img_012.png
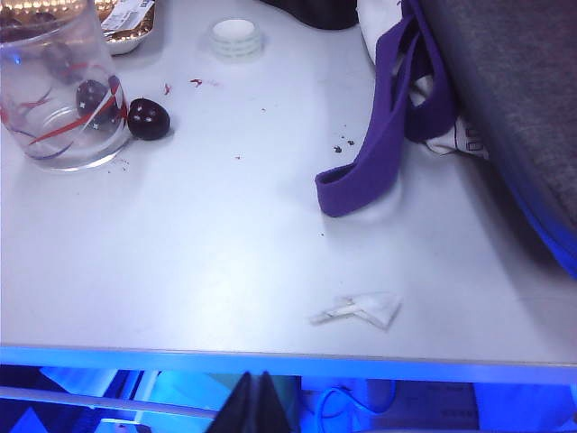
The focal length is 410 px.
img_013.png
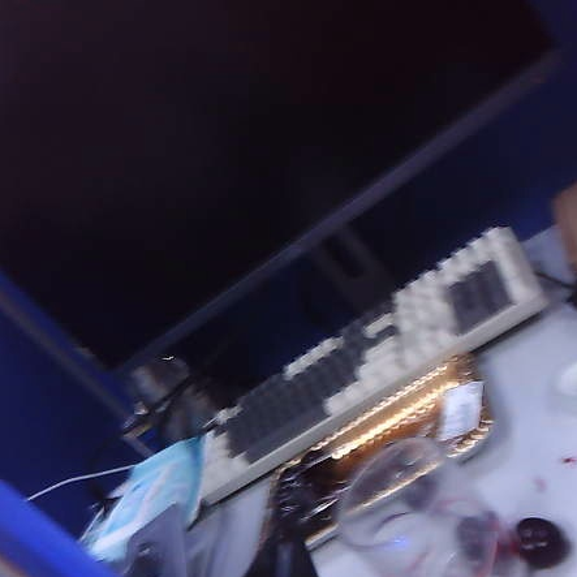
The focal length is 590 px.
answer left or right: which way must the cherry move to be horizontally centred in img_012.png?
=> right
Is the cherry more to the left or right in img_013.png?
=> right
